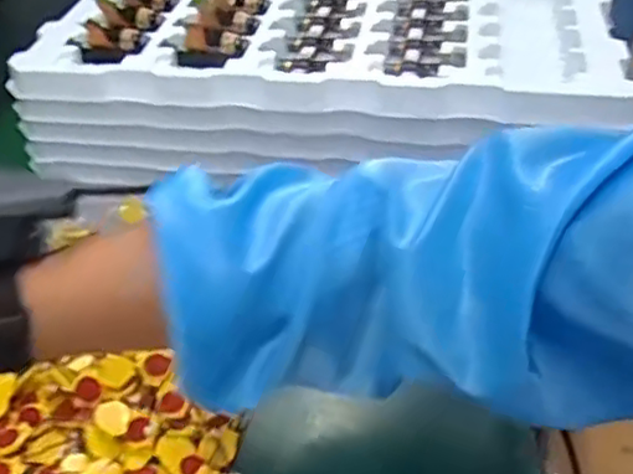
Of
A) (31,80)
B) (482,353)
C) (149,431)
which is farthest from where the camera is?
(31,80)

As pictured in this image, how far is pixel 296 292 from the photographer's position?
0.345 metres

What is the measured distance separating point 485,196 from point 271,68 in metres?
0.251

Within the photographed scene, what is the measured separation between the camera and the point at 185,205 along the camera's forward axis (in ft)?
1.074

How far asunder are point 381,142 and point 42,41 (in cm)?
26.7

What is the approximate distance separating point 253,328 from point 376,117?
0.205 m

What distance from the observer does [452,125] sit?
1.631ft

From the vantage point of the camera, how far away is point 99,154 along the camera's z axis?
55.9cm

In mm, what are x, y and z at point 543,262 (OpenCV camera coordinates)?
(87, 10, 304)

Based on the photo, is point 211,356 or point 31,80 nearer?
point 211,356

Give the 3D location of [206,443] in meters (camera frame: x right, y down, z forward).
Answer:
(-0.062, 0.115, 0.416)

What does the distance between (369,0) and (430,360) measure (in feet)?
1.205

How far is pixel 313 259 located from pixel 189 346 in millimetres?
70

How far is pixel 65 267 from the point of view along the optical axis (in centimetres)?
34.3

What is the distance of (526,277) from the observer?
309mm

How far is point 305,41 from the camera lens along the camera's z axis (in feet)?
1.903

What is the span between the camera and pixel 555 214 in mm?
298

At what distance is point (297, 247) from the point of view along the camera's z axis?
0.335 meters

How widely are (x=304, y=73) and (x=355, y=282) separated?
0.224 meters

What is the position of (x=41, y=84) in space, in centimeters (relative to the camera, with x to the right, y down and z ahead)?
(-19.9, -11.0, 54.0)

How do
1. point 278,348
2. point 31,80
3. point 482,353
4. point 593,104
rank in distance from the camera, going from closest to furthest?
point 482,353
point 278,348
point 593,104
point 31,80

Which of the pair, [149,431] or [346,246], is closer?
[346,246]

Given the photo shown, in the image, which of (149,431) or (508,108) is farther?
(508,108)
